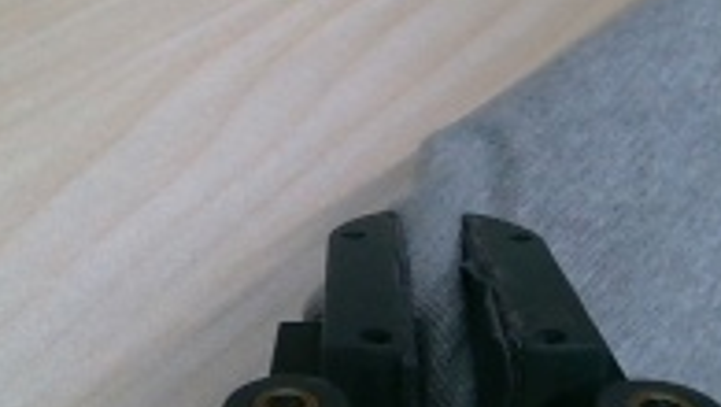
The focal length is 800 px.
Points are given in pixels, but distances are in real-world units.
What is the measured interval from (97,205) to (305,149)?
4.3cm

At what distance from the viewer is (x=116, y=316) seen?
143mm

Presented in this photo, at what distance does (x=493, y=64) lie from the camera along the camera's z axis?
0.191 meters

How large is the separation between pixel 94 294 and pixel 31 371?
0.017 metres

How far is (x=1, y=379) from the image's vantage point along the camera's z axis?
13.4cm

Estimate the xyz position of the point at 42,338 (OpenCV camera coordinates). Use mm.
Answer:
(-56, 24, 139)

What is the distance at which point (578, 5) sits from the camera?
20.7 cm

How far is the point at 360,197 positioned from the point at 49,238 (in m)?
0.061

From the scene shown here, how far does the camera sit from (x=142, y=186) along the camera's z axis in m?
0.158

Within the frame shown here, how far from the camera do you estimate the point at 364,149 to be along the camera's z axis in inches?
6.77

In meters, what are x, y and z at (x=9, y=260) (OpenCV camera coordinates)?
(-0.064, 0.011, 0.145)

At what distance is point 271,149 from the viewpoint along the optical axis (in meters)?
0.168

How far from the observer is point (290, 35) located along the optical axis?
185 mm

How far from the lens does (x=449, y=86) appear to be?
0.185 metres

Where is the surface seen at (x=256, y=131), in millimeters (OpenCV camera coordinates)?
(-22, -15, 170)
